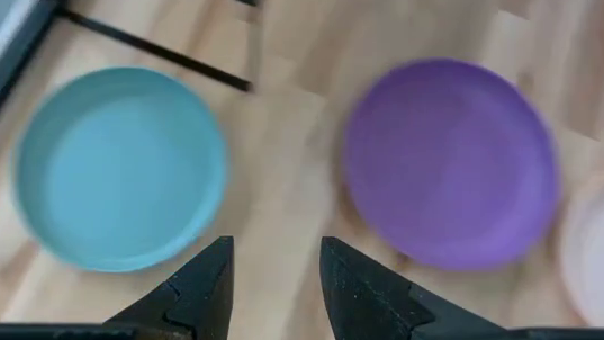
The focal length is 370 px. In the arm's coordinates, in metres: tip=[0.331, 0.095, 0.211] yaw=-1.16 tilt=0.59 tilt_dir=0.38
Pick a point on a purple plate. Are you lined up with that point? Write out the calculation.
Purple plate: pixel (452, 175)
Going straight down, the gripper lands at: (256, 270)
Error right in the picture ~ 0.187 m
Error up in the picture ~ 0.088 m
Picture right, in the arm's axes = (cos(yaw), sin(yaw)) = (cos(-1.16), sin(-1.16)) = (0.399, -0.917)
Picture up, in the arm's axes = (-sin(yaw), cos(yaw)) = (0.917, 0.399)
Move = error right * picture right + error up * picture up = 0.187 * (0.399, -0.917) + 0.088 * (0.917, 0.399) = (0.155, -0.136) m
Goal = tip + move = (0.331, 0.095) + (0.155, -0.136) = (0.486, -0.041) m
Distance to move = sqrt(0.155**2 + (-0.136)**2) = 0.206 m
Lined up (within 0.02 m)? 0.206 >= 0.02, so no
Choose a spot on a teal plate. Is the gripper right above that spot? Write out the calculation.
Teal plate: pixel (123, 158)
Going straight down, the gripper lands at: (256, 270)
Error right in the picture ~ -0.124 m
Error up in the picture ~ 0.102 m
Picture right, in the arm's axes = (cos(yaw), sin(yaw)) = (cos(-1.16), sin(-1.16)) = (0.399, -0.917)
Picture up, in the arm's axes = (-sin(yaw), cos(yaw)) = (0.917, 0.399)
Move = error right * picture right + error up * picture up = -0.124 * (0.399, -0.917) + 0.102 * (0.917, 0.399) = (0.044, 0.154) m
Goal = tip + move = (0.331, 0.095) + (0.044, 0.154) = (0.375, 0.249) m
Distance to move = sqrt(0.044**2 + 0.154**2) = 0.160 m
Lined up (within 0.02 m)? 0.160 >= 0.02, so no
